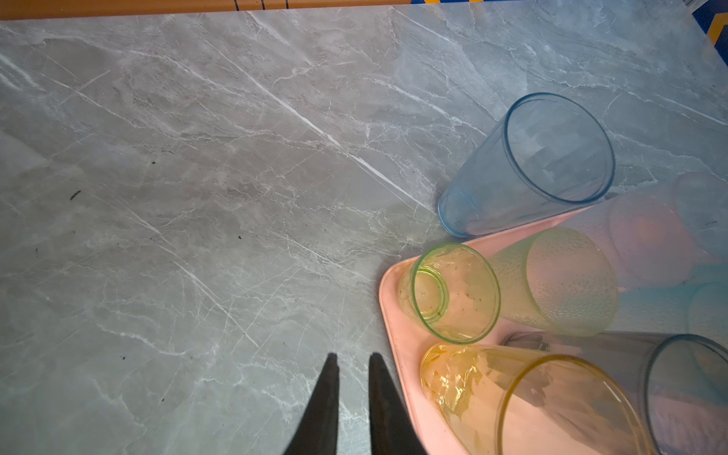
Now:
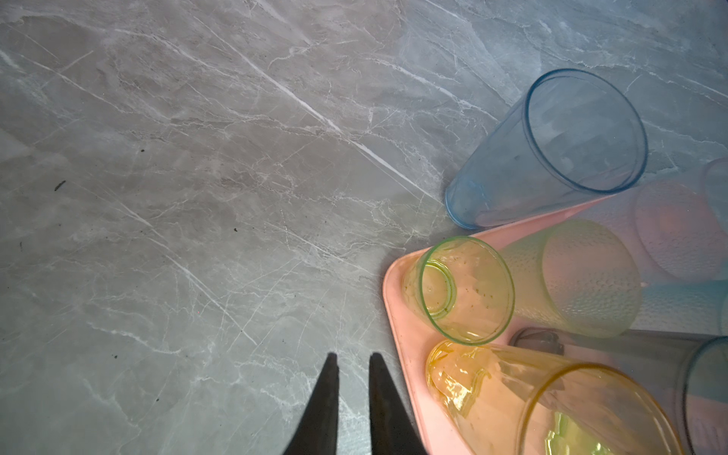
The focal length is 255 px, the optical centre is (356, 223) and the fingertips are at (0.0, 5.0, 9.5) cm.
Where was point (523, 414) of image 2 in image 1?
[502, 400]
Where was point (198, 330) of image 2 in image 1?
[203, 332]
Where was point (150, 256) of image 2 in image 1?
[158, 262]
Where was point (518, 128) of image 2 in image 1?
[499, 145]
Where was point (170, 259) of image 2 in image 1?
[178, 265]
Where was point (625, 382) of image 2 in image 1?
[594, 372]
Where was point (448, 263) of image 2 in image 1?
[440, 269]
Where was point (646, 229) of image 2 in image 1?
[620, 237]
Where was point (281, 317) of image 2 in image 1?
[282, 320]
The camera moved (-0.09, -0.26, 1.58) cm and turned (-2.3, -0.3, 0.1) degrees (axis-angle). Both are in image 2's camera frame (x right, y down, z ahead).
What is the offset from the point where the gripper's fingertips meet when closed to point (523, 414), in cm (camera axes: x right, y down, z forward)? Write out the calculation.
Match in image 1: (502, 400)
Lens distortion: small
Corrected for the turn = (502, 400) rotated by (2.3, 0.3, -0.1) degrees = (500, 385)
Parallax in y = 385 − 414 = -29 px
Pixels from centre = 385 − 223 = 162 px
Depth = (focal length × move down − pixels from centre × move ahead) ÷ parallax = (255 × (-0.26) − 162 × 1.58) ÷ (-29) = (-66.3 − 255.96) ÷ (-29) = -322.26 ÷ (-29) = 11.1 cm
Right of the camera ≈ 7.3 cm
Down from the camera ≈ 7.8 cm
Offset = (right, down, depth) − fingertips = (7.3, 7.8, 11.1) − (0.0, 5.0, 9.5) = (7.3, 2.8, 1.6) cm
Between the fingers? no
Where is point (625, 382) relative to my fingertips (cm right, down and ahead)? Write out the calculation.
Match in image 1: (594, 372)
Lens distortion: small
Corrected for the turn = (594, 372) rotated by (2.3, 0.3, -0.1) degrees = (591, 359)
Parallax in x = 591 − 625 = -34 px
Pixels from centre = 591 − 356 = 235 px
Depth = (focal length × move right − pixels from centre × move ahead) ÷ parallax = (255 × (-0.09) − 235 × 1.58) ÷ (-34) = (-22.95 − 371.3) ÷ (-34) = -394.25 ÷ (-34) = 11.6 cm
Right of the camera ≈ 12.3 cm
Down from the camera ≈ 6.8 cm
Offset = (right, down, depth) − fingertips = (12.3, 6.8, 11.6) − (0.0, 5.0, 9.5) = (12.3, 1.8, 2.1) cm
Between the fingers? no
